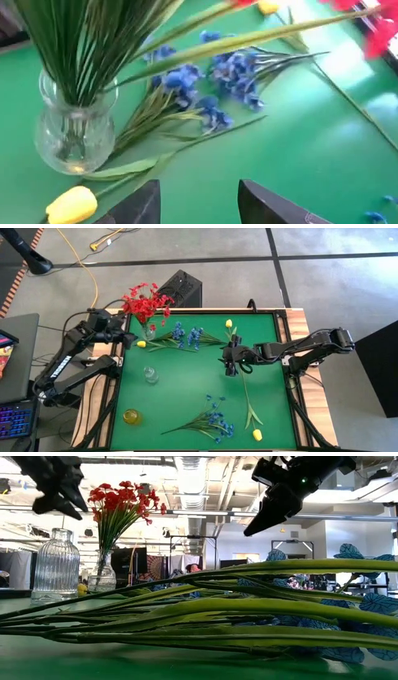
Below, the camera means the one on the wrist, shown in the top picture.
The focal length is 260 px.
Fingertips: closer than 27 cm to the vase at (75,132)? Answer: Yes.
